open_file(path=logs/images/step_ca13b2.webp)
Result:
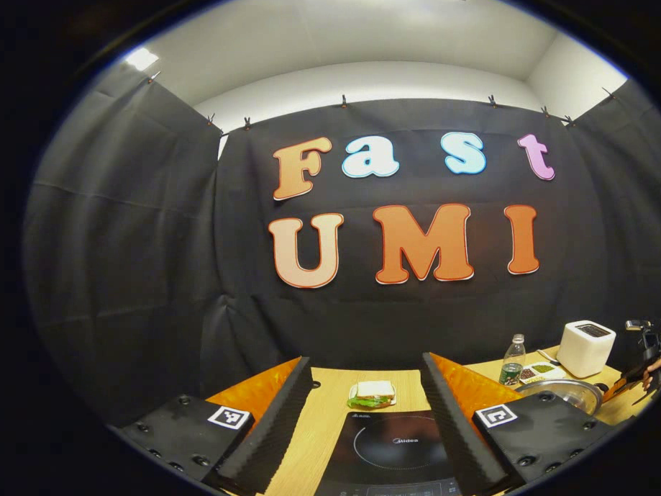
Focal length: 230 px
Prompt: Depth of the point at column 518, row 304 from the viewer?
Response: The camera is 0.594 m from the point at column 518, row 304.

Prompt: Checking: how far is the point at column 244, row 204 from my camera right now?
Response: Approximately 0.984 m.

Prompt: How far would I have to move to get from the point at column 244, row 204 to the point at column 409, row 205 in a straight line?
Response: ~0.709 m

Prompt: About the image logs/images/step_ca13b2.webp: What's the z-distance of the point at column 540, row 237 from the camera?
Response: Estimated at 0.579 m.

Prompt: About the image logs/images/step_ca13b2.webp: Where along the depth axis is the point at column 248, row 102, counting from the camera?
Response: About 1.587 m.

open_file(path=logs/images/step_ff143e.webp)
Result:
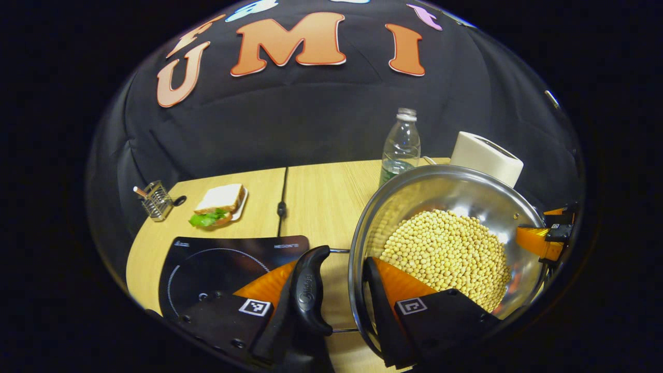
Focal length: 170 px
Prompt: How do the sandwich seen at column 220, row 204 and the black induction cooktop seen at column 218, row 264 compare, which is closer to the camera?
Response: The black induction cooktop sits closer.

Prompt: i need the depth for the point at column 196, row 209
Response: It's 0.287 m away.

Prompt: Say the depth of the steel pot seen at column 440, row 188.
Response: It's roughly 0.176 m from the lens.

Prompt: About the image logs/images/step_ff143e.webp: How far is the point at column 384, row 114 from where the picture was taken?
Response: 0.439 m, roughly.

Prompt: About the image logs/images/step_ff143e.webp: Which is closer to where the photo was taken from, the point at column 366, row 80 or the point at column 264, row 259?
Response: The closer one is the point at column 264, row 259.

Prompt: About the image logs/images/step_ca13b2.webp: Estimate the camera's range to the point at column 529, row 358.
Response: Around 0.495 m.

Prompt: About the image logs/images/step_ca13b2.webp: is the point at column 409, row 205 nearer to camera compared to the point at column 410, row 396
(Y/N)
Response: N.

